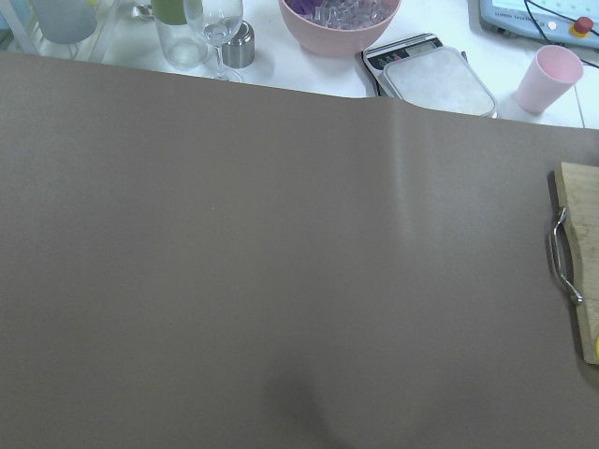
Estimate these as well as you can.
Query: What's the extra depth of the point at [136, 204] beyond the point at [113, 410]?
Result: around 9.2 cm
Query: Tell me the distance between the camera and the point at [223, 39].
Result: around 60.2 cm
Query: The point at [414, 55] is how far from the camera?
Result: around 71.7 cm
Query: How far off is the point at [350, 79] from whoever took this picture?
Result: around 72.4 cm
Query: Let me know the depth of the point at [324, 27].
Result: around 62.9 cm
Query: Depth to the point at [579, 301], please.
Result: around 45.4 cm
